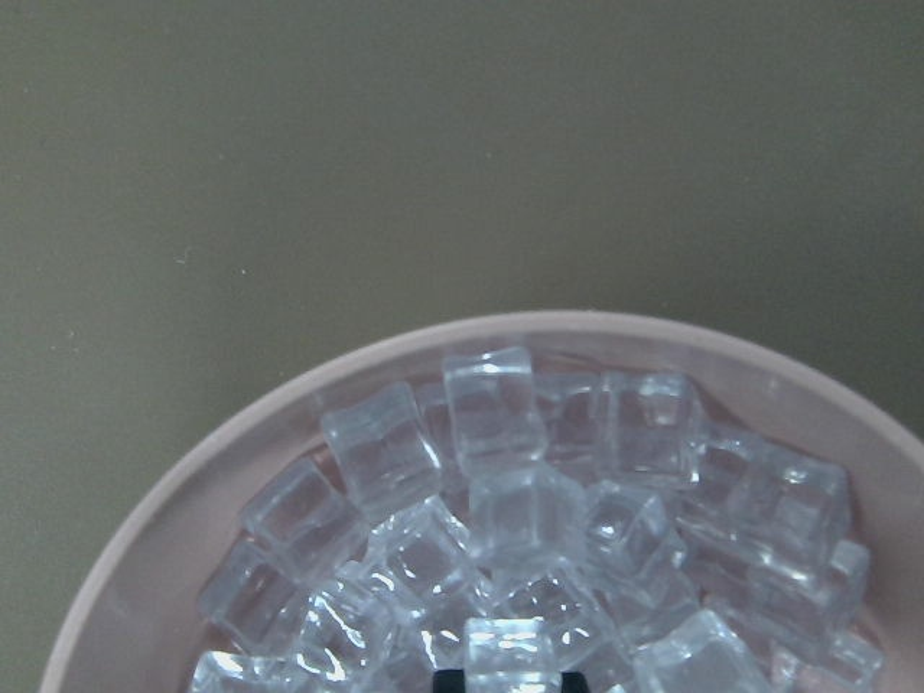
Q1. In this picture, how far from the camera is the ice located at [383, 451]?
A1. The ice located at [383, 451] is at a depth of 17.0 cm.

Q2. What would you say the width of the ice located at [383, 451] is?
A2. The ice located at [383, 451] is roughly 2.4 cm across.

